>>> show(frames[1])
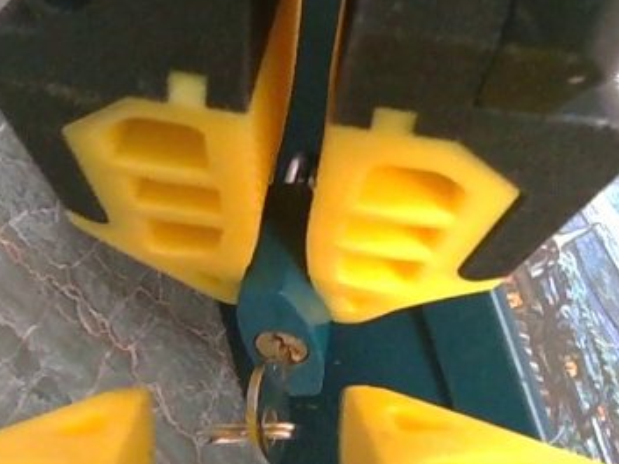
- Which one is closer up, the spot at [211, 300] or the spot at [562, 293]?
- The spot at [562, 293]
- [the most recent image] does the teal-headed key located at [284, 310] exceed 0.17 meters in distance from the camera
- No
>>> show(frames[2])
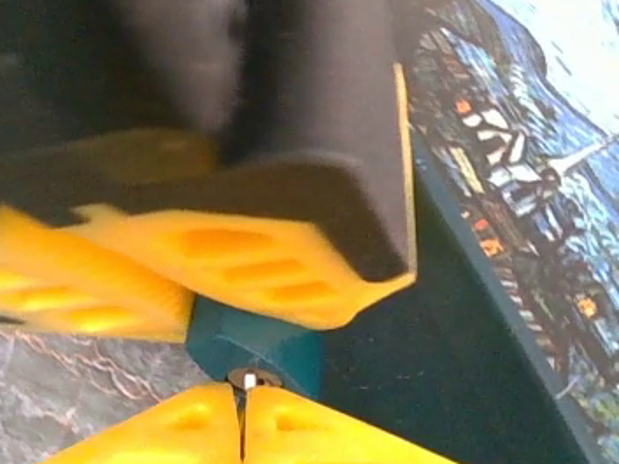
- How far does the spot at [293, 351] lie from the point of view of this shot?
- About 0.098 meters
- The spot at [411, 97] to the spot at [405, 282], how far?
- About 0.044 meters
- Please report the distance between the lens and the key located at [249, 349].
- About 0.091 meters
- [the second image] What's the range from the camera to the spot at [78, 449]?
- About 0.075 meters
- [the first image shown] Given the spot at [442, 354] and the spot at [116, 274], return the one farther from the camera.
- The spot at [116, 274]
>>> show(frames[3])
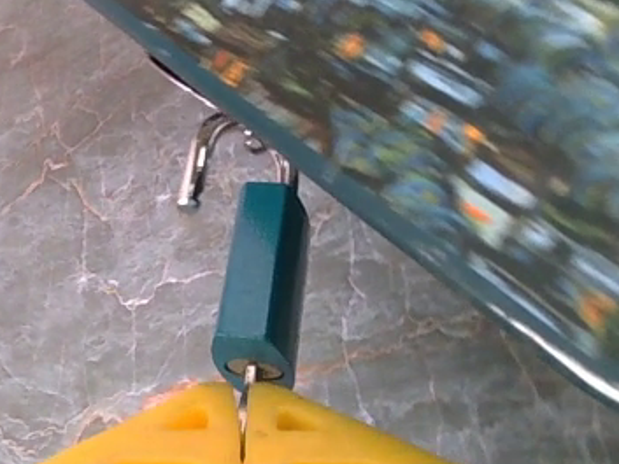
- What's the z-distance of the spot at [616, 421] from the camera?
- About 0.123 meters
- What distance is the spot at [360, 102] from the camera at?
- About 0.075 meters
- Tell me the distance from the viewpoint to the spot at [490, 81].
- About 0.067 meters
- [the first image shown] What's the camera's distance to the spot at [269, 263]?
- About 0.098 meters
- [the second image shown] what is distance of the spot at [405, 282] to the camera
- About 0.077 meters
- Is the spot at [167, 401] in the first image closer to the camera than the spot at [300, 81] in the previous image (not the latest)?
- No
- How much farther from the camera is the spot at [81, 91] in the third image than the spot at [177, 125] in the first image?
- 0.173 meters
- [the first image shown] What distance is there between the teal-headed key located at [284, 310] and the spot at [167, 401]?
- About 0.068 meters
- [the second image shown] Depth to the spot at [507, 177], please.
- About 0.112 meters
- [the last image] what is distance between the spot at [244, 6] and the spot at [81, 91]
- About 0.170 meters
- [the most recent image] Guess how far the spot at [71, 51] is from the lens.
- About 0.252 meters
